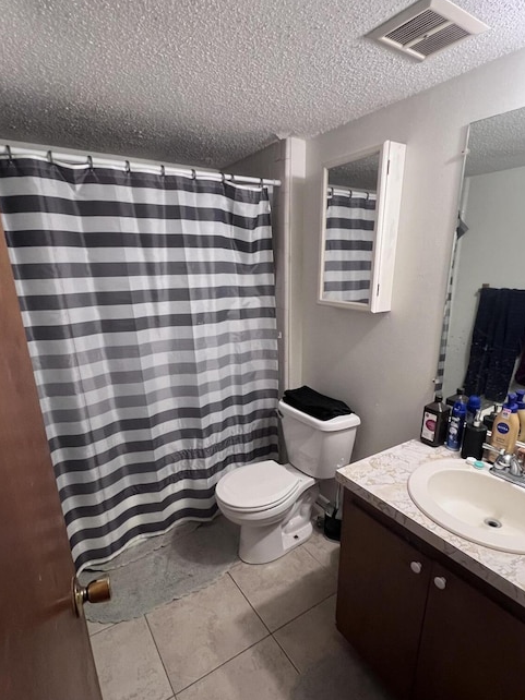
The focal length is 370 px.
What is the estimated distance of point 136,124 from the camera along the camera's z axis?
179cm

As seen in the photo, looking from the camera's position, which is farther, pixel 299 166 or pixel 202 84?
pixel 299 166

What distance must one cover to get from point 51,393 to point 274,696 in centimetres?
149

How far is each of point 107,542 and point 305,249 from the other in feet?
6.12

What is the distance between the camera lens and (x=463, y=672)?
0.90 metres

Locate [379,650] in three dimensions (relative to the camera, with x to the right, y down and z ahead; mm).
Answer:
(402, 1037, 1167)

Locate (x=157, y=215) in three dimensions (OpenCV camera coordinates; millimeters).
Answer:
(-481, -612, 1795)

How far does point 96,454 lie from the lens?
176 centimetres

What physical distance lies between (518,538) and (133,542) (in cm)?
180

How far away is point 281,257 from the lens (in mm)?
2131

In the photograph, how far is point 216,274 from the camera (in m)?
1.98

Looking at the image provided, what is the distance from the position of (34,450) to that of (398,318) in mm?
1456

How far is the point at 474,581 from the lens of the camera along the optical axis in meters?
0.87

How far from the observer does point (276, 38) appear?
115 cm

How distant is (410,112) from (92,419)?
6.18 ft

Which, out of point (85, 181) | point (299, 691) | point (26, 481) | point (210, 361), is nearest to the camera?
point (26, 481)

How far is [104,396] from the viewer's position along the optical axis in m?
1.78

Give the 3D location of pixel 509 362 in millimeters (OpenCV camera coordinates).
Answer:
(895, 50, 1304)

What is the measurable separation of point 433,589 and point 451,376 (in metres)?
0.81

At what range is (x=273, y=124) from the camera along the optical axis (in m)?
1.81

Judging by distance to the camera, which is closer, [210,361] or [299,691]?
[299,691]

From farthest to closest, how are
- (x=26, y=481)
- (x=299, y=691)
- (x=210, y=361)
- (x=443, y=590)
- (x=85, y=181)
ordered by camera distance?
(x=210, y=361)
(x=85, y=181)
(x=299, y=691)
(x=443, y=590)
(x=26, y=481)
